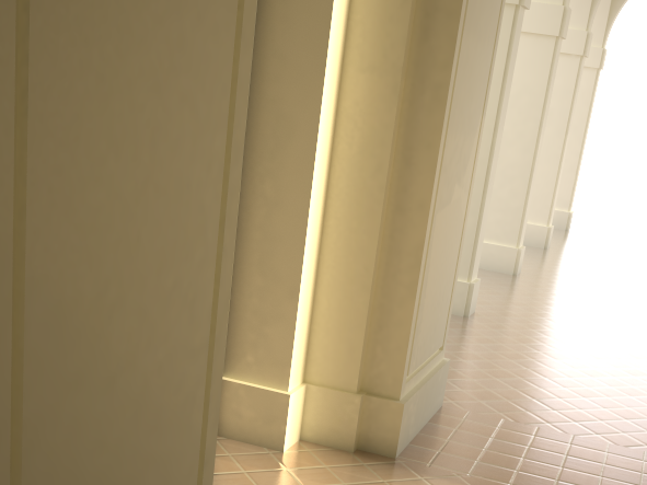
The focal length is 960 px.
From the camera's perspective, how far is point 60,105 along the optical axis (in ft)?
8.34

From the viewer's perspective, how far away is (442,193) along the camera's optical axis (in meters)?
6.85

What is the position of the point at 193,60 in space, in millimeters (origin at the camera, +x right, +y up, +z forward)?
(-398, 545, 3158)

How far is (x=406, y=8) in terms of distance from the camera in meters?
6.39

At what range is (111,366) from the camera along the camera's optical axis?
2.93m

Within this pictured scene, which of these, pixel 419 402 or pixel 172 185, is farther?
pixel 419 402

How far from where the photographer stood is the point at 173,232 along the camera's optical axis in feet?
10.5

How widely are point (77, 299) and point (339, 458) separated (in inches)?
167

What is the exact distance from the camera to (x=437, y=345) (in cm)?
771

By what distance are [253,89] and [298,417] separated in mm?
2237

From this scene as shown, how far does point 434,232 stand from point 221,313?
340cm

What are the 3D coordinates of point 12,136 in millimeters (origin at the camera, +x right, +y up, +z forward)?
(-724, 237, 2377)

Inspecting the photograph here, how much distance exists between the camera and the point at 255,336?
6667 mm

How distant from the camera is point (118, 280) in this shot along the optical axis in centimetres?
291

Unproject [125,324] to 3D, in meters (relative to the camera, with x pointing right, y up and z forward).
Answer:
(-0.61, -0.25, 2.98)

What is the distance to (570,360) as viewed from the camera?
407 inches

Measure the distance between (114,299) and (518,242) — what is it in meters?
13.1

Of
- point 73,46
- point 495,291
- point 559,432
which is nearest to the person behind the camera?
point 73,46

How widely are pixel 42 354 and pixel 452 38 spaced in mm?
4422

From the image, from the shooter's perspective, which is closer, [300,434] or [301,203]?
[301,203]

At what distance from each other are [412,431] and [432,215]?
166cm

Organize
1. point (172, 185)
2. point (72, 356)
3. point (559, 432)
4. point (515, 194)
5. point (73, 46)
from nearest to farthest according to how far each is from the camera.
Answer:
1. point (73, 46)
2. point (72, 356)
3. point (172, 185)
4. point (559, 432)
5. point (515, 194)

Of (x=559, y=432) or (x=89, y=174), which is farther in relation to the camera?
(x=559, y=432)
